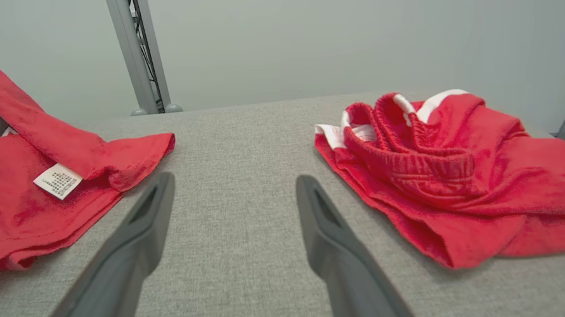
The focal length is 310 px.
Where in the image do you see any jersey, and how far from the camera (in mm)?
(12,195), 186 millimetres
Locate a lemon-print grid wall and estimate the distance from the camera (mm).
This image doesn't seem to have a lemon-print grid wall in it.
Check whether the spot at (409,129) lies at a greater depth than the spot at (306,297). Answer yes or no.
Yes
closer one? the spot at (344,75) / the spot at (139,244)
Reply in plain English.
The spot at (139,244) is closer.
